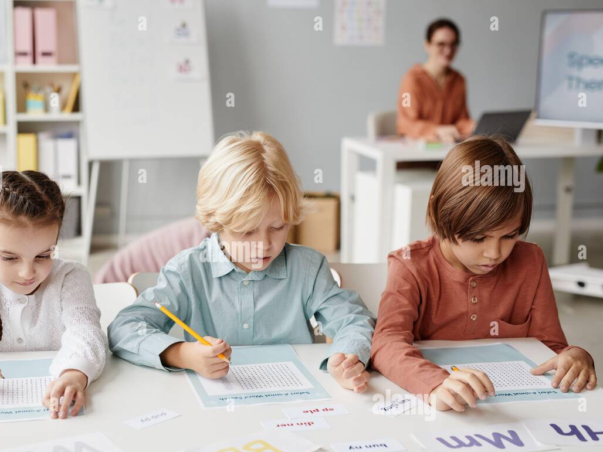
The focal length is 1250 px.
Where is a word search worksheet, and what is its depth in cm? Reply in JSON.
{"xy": [498, 371], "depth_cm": 194.3}
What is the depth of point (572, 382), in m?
1.887
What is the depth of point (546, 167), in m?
5.403
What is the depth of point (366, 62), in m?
5.119
